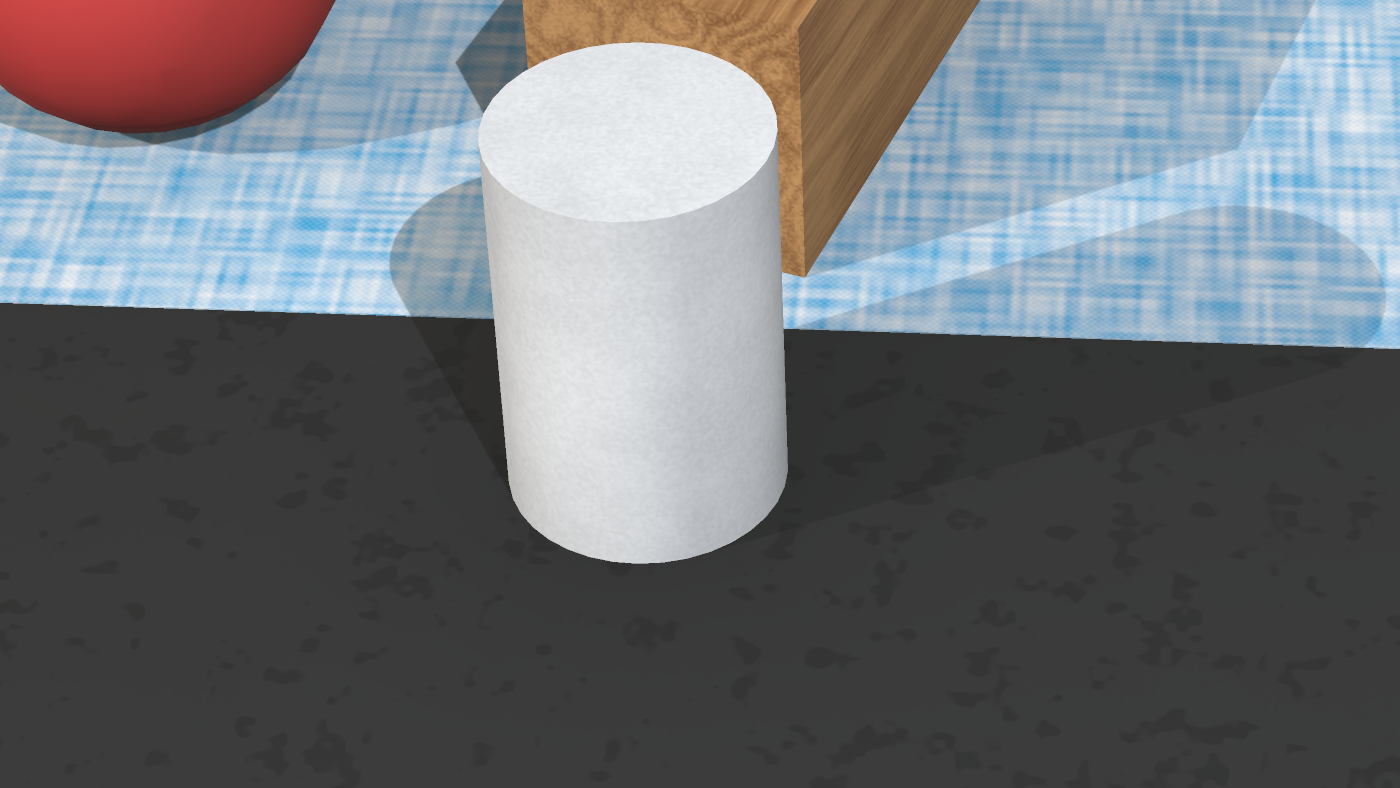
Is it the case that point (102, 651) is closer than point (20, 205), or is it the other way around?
point (102, 651)

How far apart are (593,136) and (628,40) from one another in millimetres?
57

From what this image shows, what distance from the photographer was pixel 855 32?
58.7 cm

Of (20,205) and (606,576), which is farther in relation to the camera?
(20,205)

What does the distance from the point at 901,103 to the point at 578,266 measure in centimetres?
11.4

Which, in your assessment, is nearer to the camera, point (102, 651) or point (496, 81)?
point (102, 651)

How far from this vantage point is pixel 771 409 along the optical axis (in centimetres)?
54.4

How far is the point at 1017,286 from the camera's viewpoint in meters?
0.588

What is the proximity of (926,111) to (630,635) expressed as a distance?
121mm

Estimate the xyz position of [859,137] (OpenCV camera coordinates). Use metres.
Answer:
(0.023, -0.038, 0.601)

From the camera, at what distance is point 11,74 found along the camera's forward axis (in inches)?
23.71

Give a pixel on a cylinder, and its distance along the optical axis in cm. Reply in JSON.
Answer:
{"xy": [637, 299], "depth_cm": 51.7}

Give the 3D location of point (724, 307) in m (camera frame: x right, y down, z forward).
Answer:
(0.003, -0.011, 0.523)

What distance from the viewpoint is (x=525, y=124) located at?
1.724 feet

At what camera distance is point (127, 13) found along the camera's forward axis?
58.8 cm

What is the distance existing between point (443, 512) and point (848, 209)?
86mm

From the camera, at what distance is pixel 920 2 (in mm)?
614

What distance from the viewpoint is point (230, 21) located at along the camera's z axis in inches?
23.39
